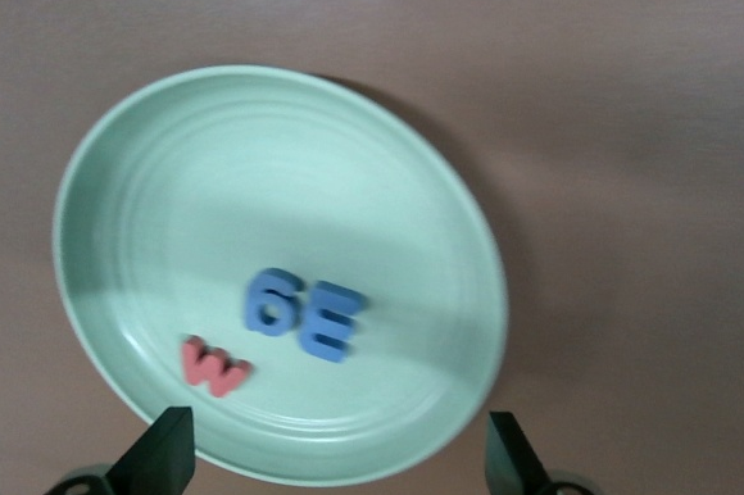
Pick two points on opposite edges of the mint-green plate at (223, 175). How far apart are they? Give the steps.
True size ~ 19.4 cm
Opposite edges: (81, 146), (481, 404)
Size in pixels = sqrt((481 - 81)**2 + (404 - 146)**2) = 476 px
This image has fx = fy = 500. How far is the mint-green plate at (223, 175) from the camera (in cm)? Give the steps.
Depth = focal length * true size / size in pixels = 500 * 19.4 / 476 = 20.4 cm
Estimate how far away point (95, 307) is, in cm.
24.0
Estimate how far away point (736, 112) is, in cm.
17.7
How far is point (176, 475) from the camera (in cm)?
13.7
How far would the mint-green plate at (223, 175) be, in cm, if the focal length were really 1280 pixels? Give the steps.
Depth = focal length * true size / size in pixels = 1280 * 19.4 / 476 = 52.2 cm
